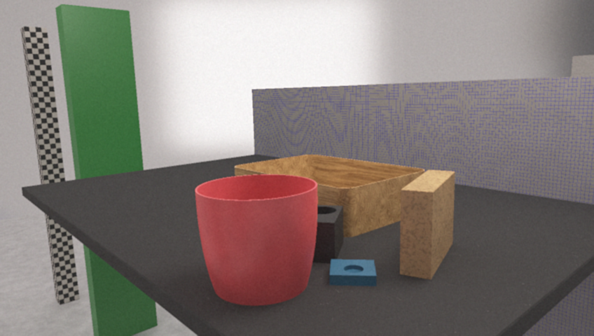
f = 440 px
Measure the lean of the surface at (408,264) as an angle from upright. 0 deg
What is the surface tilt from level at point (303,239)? 85 deg
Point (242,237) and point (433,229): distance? 27.9 centimeters
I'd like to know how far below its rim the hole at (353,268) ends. 0.7 centimeters
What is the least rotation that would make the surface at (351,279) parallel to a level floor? 90 deg
